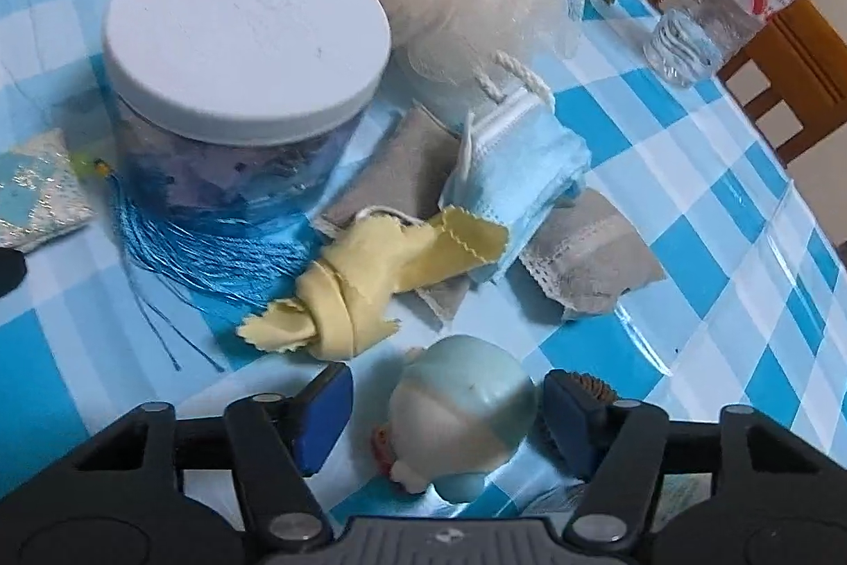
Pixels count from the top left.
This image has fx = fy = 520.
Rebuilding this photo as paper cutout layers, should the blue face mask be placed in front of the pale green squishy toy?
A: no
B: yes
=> A: no
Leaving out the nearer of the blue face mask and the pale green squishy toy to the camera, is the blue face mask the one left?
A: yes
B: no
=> A: yes
